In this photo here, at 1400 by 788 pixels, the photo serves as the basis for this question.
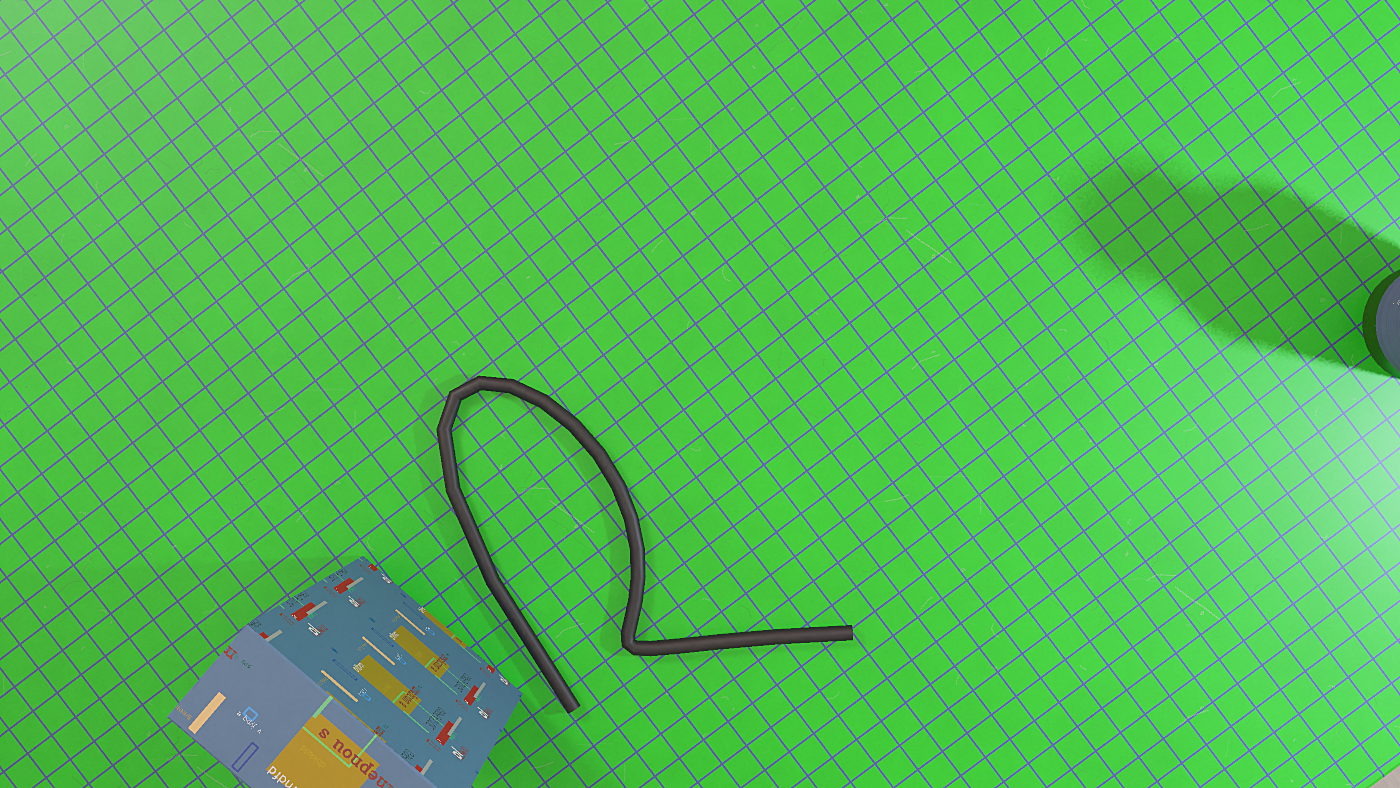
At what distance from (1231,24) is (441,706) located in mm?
422

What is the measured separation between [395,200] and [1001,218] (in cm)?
25.3

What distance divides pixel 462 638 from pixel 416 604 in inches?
0.96

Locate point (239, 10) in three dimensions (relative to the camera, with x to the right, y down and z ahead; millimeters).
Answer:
(-192, -160, 719)

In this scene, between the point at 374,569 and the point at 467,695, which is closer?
the point at 467,695

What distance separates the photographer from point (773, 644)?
0.720 m

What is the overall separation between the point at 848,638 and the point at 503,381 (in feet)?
0.588

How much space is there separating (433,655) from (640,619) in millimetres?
95

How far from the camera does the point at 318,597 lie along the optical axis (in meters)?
0.626

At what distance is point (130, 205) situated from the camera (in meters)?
0.721

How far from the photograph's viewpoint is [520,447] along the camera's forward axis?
72.3cm

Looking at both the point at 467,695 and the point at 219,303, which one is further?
the point at 219,303

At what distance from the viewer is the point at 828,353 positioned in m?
0.720

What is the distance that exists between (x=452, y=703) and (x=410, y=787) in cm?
9.2

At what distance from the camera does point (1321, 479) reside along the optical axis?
720mm

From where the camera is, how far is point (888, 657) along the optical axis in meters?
0.724

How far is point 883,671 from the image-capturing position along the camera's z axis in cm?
72.4

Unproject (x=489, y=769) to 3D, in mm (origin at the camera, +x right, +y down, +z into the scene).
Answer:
(-89, 158, 726)

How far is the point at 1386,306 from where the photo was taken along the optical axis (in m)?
0.694

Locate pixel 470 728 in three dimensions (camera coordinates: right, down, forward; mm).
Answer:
(-83, 122, 626)
